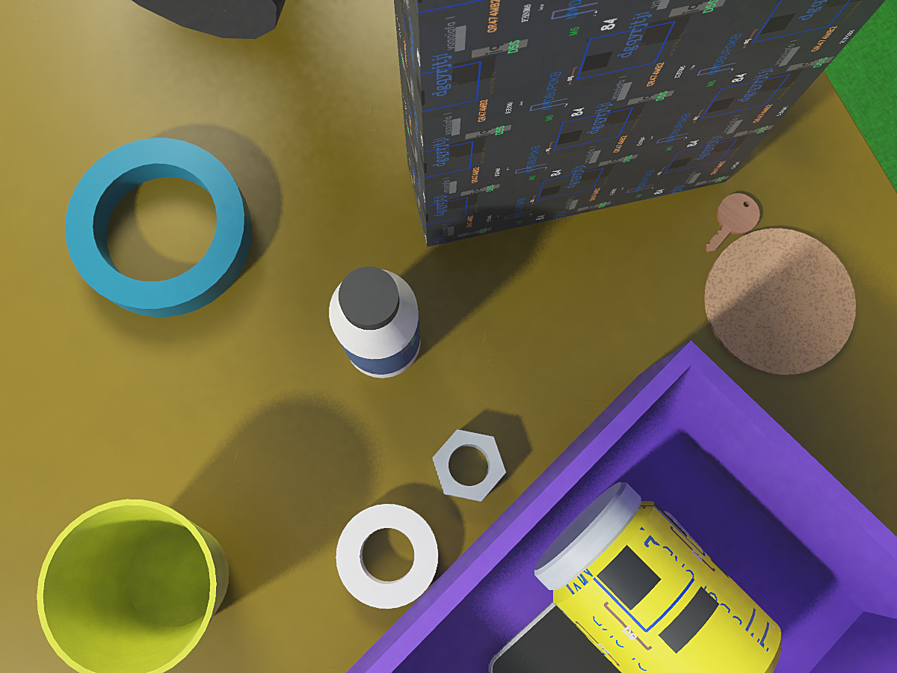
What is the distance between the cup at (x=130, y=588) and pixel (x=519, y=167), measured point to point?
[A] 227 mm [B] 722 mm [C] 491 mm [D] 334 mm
D
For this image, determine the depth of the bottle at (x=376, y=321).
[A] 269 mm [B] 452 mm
B
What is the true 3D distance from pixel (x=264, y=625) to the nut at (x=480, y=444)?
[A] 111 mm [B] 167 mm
B
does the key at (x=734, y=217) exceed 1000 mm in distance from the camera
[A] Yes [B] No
B
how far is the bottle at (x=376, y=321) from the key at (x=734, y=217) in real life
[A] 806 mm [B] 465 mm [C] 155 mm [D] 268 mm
D
